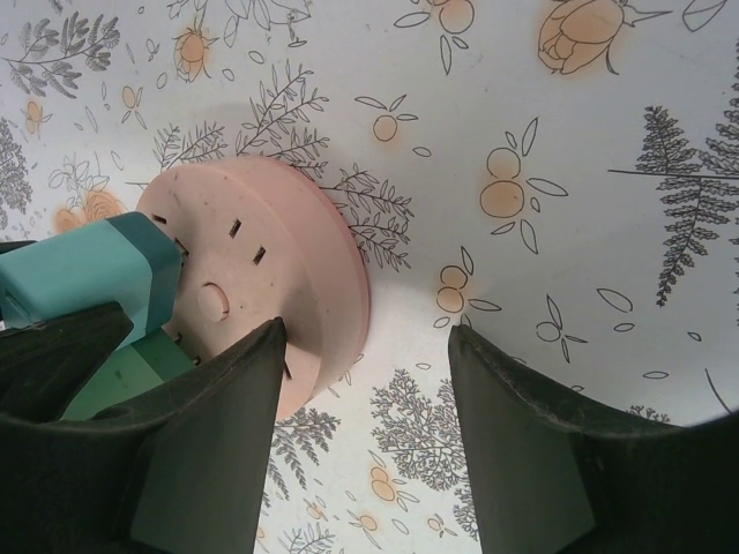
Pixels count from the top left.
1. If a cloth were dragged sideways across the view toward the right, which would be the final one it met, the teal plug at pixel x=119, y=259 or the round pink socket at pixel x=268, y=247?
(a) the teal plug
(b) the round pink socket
b
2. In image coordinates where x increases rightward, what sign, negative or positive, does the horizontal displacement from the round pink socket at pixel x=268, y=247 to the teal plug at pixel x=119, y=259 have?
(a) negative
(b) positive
a
